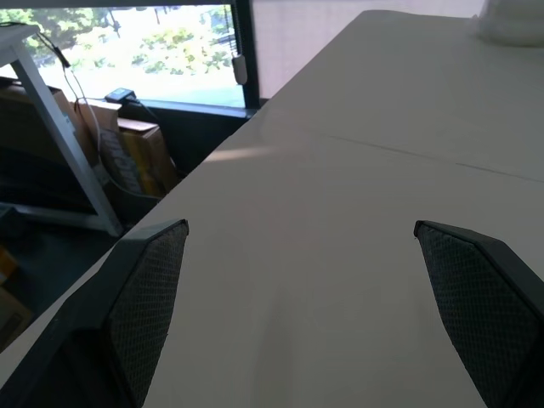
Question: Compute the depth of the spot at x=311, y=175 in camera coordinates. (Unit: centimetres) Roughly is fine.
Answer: The spot at x=311, y=175 has a depth from the camera of 27 cm.

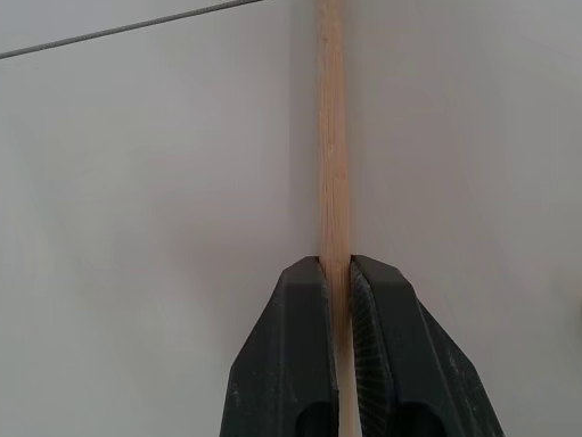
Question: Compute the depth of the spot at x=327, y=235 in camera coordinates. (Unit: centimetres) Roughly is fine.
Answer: The spot at x=327, y=235 has a depth from the camera of 10 cm.

